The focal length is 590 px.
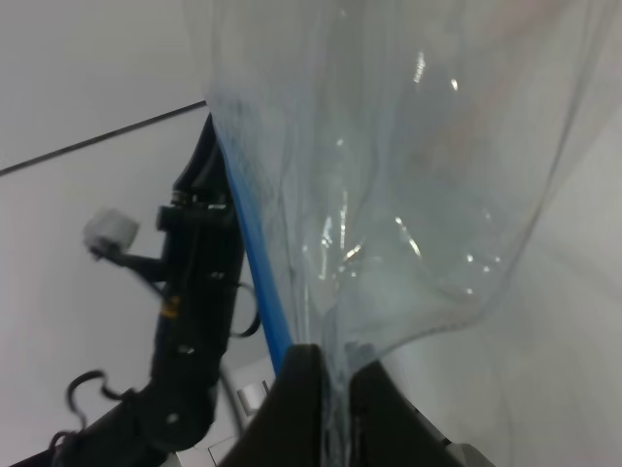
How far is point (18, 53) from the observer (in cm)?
50.9

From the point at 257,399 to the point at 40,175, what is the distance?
91.5 cm

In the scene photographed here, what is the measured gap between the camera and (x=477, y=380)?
0.381 metres

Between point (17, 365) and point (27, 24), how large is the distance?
37.0 centimetres

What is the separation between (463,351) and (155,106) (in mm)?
366

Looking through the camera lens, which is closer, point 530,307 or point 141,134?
point 530,307

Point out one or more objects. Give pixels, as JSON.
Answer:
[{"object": "bag", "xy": [409, 175]}, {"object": "blue strip", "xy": [254, 257]}]

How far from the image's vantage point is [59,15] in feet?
1.644

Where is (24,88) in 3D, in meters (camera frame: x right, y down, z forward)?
(-0.253, -0.129, 0.526)

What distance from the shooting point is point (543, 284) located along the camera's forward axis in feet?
0.894

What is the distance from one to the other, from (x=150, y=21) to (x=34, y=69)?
108 millimetres

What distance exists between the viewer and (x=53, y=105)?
1.775 ft

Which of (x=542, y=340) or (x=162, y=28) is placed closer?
(x=542, y=340)

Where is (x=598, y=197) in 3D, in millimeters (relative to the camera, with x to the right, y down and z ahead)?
(105, -13, 220)

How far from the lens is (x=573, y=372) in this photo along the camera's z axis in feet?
0.908

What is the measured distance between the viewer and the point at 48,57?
518 millimetres

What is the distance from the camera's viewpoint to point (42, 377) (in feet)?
2.229

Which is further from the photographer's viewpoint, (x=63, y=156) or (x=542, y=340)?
(x=63, y=156)
